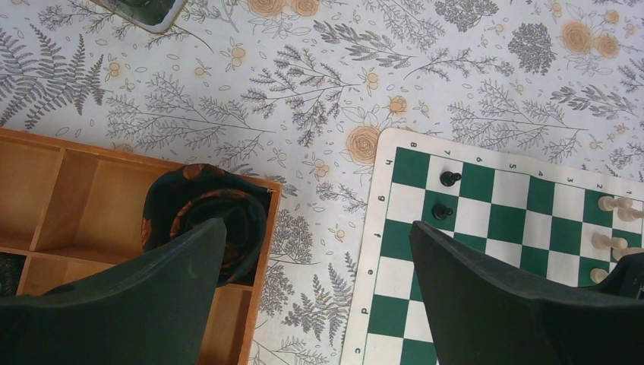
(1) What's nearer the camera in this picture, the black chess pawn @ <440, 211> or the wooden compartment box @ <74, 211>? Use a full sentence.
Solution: Between the wooden compartment box @ <74, 211> and the black chess pawn @ <440, 211>, the nearer to the camera turns out to be the wooden compartment box.
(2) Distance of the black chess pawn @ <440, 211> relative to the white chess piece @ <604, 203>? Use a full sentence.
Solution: A straight line from the white chess piece @ <604, 203> to the black chess pawn @ <440, 211> would be 7.5 inches long.
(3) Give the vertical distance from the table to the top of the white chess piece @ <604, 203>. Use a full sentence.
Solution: Measured up from the table, the highest point of the white chess piece @ <604, 203> is at 1.0 inches.
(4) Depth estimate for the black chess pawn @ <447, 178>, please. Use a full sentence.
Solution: As far as I can tell, the black chess pawn @ <447, 178> is 13.0 inches from the camera.
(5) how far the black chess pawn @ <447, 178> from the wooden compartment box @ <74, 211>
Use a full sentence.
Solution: The estimated distance from the wooden compartment box @ <74, 211> to the black chess pawn @ <447, 178> is 13.5 inches.
